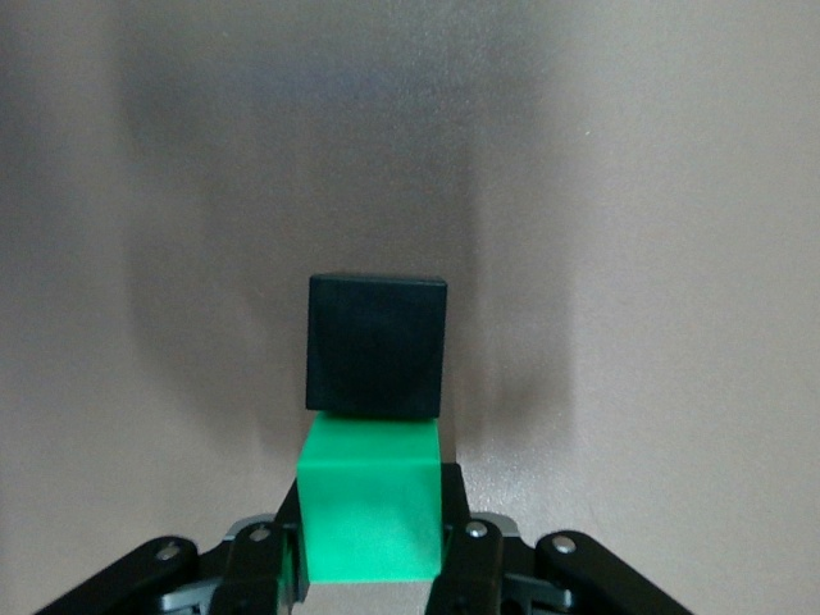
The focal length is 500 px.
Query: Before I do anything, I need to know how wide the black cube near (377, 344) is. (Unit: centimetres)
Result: about 3.6 centimetres
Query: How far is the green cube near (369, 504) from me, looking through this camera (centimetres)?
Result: about 11.9 centimetres
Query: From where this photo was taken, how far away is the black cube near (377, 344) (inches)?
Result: about 5.2 inches
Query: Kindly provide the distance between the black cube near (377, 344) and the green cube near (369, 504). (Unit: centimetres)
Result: about 4.0 centimetres
